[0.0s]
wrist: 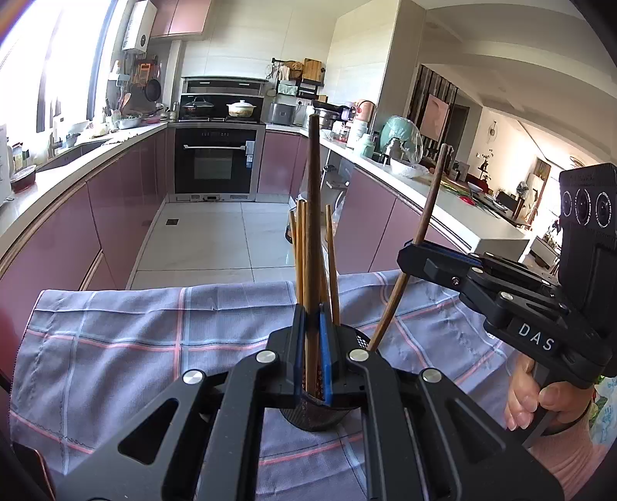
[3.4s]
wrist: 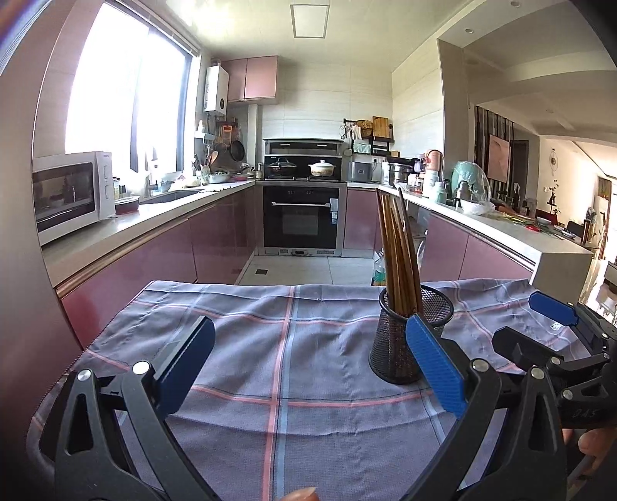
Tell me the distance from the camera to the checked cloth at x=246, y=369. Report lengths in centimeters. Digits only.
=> 25.4
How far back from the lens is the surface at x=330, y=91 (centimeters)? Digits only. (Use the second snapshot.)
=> 240.8
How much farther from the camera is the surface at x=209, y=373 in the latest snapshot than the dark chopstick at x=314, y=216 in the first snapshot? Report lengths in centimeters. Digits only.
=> 14.3
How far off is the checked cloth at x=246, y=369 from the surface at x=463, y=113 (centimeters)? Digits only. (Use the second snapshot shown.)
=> 213.7
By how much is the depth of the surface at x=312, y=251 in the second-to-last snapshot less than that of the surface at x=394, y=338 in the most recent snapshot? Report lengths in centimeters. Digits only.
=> 13.0
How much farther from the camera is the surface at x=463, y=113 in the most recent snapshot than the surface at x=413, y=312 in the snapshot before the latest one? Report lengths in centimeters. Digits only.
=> 99.4
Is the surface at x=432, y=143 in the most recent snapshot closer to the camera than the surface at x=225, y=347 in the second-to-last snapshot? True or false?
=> false
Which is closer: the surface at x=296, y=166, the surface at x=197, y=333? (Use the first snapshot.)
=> surface at x=197, y=333
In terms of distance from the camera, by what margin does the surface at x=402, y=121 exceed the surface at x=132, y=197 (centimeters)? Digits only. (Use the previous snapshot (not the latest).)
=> 25.2
